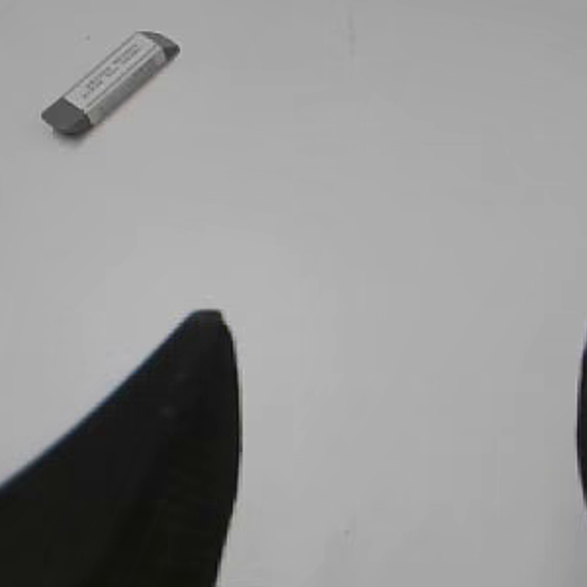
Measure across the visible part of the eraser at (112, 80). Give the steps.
True span ≈ 6.0 cm
Edge pixels: (55, 129), (163, 38)
Apparent span = √((163 - 55)² + (129 - 38)²) = 141 px
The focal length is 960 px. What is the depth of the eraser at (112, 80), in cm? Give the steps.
Depth = focal length × true span / apparent span = 960 × 6.0 / 141 = 40.9 cm
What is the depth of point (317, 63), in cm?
42.2
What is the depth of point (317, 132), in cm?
40.3
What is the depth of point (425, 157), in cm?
39.5
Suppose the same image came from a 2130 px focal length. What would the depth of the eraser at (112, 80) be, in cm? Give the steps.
Depth = focal length × true span / apparent span = 2130 × 6.0 / 141 = 90.6 cm
